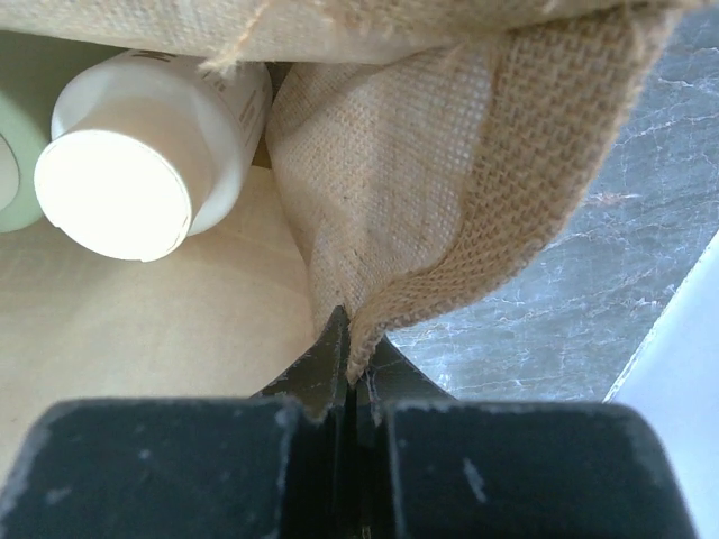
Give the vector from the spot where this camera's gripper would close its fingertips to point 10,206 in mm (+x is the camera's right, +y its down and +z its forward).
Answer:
(-132, -42, 17)

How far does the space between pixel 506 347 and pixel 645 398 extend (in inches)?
8.16

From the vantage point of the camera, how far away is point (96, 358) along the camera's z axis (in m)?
0.199

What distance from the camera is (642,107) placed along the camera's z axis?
11.36 inches

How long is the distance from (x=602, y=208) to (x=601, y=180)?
2.5 cm

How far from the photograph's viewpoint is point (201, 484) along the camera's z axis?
0.100 feet

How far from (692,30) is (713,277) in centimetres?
22.4

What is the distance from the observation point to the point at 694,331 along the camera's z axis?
0.420 m

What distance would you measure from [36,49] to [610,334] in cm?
46.1

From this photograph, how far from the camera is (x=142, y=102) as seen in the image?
0.459 feet

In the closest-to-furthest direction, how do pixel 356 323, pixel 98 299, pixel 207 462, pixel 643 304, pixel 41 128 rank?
1. pixel 207 462
2. pixel 356 323
3. pixel 41 128
4. pixel 98 299
5. pixel 643 304

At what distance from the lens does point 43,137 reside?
159 millimetres

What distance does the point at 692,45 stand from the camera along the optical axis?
0.268 m

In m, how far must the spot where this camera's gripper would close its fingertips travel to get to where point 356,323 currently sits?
0.035

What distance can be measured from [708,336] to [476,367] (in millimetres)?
217

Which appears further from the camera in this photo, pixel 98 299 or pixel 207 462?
pixel 98 299

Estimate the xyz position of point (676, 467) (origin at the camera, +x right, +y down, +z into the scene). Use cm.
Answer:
(32.7, 20.2, 44.7)

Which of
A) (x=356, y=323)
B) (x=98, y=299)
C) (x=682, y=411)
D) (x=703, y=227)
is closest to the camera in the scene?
(x=356, y=323)

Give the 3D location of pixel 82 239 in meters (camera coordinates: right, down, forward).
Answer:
(-0.094, -0.011, 0.148)

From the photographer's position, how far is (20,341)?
195mm

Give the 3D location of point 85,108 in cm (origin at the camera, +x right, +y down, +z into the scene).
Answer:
(-9.0, -5.4, 14.3)

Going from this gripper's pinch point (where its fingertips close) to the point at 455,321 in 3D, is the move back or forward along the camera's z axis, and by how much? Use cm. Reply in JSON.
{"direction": "forward", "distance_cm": 24.3}

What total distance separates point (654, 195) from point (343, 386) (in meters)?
0.342

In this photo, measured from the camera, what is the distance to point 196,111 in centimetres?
15.1

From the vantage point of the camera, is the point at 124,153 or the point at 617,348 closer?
the point at 124,153

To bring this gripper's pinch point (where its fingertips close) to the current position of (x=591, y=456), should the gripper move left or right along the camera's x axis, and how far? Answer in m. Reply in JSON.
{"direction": "right", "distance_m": 0.019}

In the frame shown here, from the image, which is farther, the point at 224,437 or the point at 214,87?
the point at 214,87
